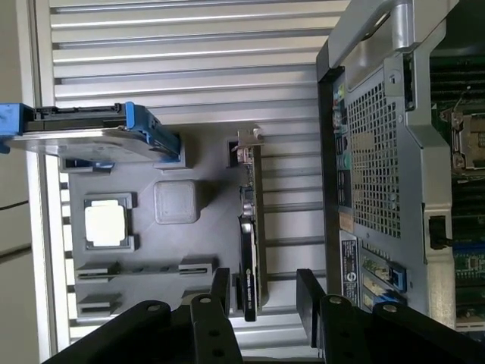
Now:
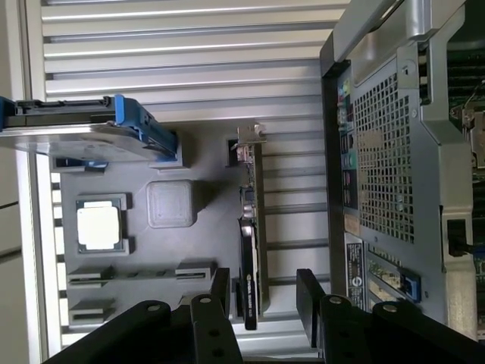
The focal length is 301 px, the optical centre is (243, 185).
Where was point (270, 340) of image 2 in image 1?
[269, 332]
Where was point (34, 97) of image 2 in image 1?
[44, 101]
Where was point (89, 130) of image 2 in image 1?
[101, 134]
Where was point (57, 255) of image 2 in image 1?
[65, 252]
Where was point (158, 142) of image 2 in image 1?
[163, 144]
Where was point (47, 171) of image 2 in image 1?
[56, 172]
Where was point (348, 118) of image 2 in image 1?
[342, 121]
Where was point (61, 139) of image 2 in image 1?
[70, 141]
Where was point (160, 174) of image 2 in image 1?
[164, 174]
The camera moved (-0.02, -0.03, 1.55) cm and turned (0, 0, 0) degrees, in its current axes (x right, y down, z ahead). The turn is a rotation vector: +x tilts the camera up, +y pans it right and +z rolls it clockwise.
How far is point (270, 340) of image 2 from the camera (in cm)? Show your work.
In image 1: (269, 332)
Lens distortion: small
With the camera's turn undone = (269, 332) rotated by (0, 0, 0) degrees = (269, 332)
Parallax in y = 332 - 340 = -8 px, too small to triangulate
Estimated depth: about 32.8 cm
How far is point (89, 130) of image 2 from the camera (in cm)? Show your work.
In image 1: (101, 134)
Lens distortion: small
With the camera's turn undone = (101, 134) rotated by (0, 0, 0) degrees = (101, 134)
Parallax in x = 101 - 89 = 12 px
Pixels from centre = 101 - 243 = -142 px
Depth = (focal length * move right - pixels from centre * move ahead) / parallax = (301 * (-0.02) - (-142) * 1.55) / 12 = (-6.02 - (-220.1)) / 12 = 214.08 / 12 = 17.8 cm
